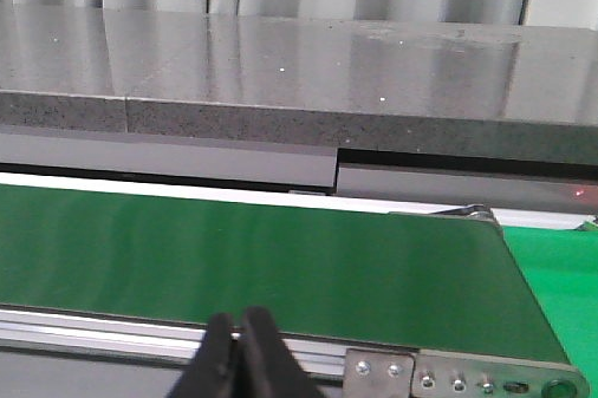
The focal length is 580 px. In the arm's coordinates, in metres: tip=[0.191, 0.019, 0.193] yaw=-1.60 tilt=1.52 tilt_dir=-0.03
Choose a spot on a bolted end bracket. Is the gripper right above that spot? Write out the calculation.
Bolted end bracket: at (377, 376)
Going straight down, the gripper lands: below the image
Error right in the image: about 0.074 m
Error up in the image: about 0.144 m
Image right, in the arm's axes = (cos(yaw), sin(yaw)) = (cos(-1.60), sin(-1.60)) = (-0.029, -1.000)
Image up, in the arm's axes = (-sin(yaw), cos(yaw)) = (1.000, -0.029)
Move = error right * image right + error up * image up = 0.074 * (-0.029, -1.000) + 0.144 * (1.000, -0.029) = (0.142, -0.078) m
Goal = tip + move = (0.191, 0.019) + (0.142, -0.078) = (0.333, -0.059) m
Distance to move = sqrt(0.142^2 + (-0.078)^2) = 0.162 m
Lined up (within 0.02 m)? 0.162 >= 0.02, so no
